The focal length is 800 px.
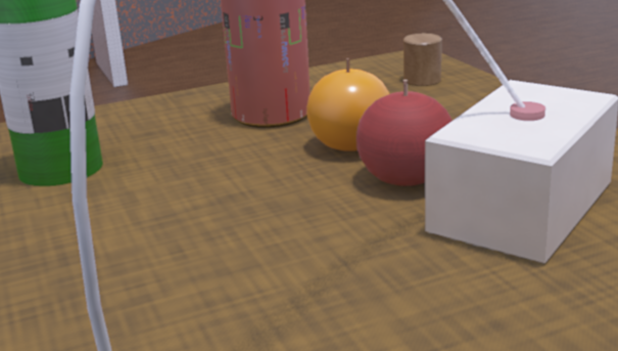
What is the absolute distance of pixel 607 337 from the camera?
1.221 ft

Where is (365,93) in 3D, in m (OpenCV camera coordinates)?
(0.039, -0.057, 0.557)

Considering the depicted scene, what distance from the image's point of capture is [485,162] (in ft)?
1.41

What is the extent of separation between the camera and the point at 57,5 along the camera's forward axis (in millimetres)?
521

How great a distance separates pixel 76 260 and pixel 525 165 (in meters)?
0.26

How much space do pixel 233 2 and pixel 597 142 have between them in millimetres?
285

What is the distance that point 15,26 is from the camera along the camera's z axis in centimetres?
51.4

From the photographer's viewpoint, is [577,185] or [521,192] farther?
[577,185]

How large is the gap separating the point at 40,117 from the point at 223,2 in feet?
0.54

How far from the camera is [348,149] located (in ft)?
1.89

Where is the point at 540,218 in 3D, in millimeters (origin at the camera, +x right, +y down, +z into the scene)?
(122, 22, 422)

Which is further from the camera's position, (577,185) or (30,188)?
(30,188)

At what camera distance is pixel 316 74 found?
30.13 inches

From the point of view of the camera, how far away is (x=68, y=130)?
550 millimetres

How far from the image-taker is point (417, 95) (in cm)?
51.5

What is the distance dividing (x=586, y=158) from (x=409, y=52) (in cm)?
27.8
